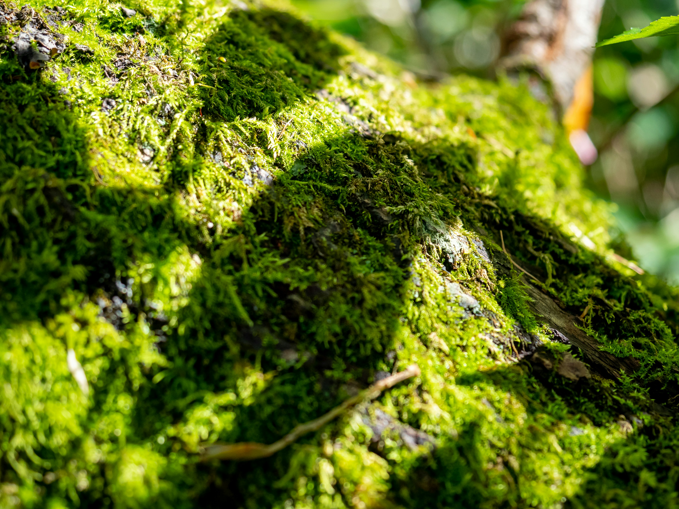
The thin stick @ <306, 427> appears at a camera distance of 0.168 m.
